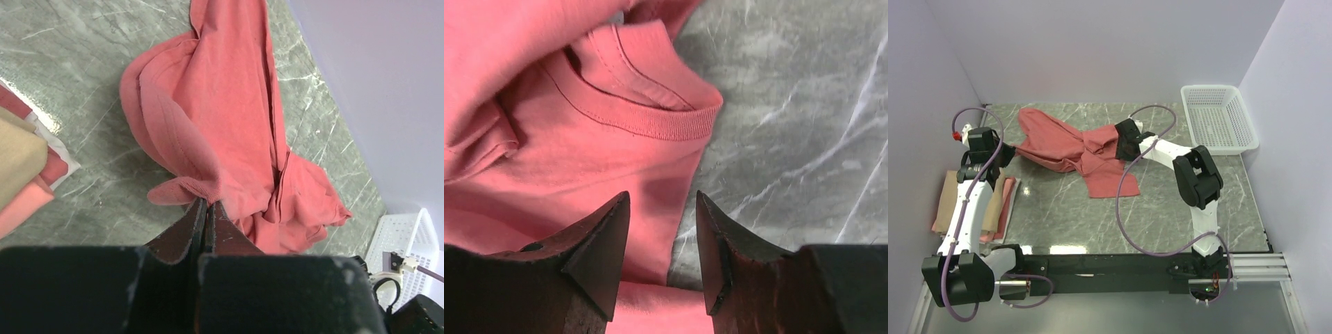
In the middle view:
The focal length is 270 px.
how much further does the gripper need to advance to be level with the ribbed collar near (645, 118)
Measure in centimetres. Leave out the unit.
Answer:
2.6
